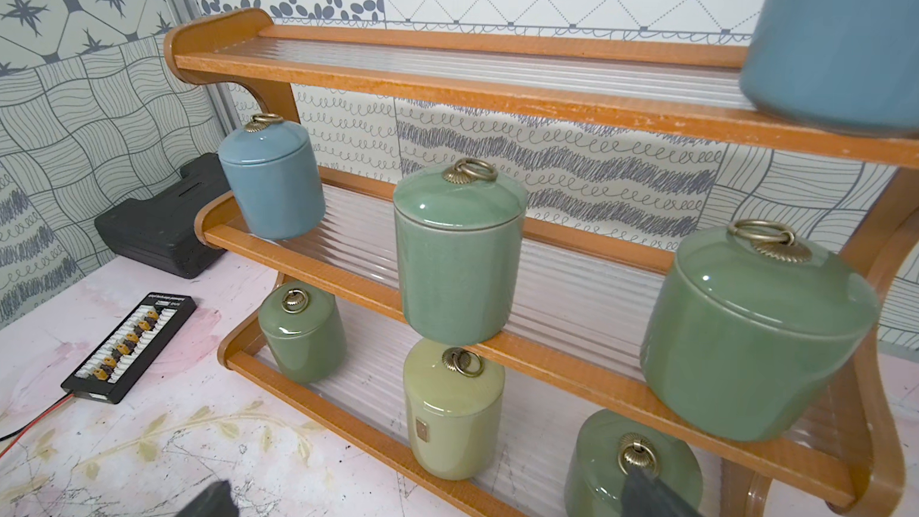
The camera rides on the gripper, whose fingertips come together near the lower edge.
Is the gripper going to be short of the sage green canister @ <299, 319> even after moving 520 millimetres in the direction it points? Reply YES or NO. NO.
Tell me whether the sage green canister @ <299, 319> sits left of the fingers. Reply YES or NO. YES.
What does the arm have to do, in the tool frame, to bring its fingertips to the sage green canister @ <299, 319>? Left: 121 millimetres; down: 116 millimetres; forward: 250 millimetres.
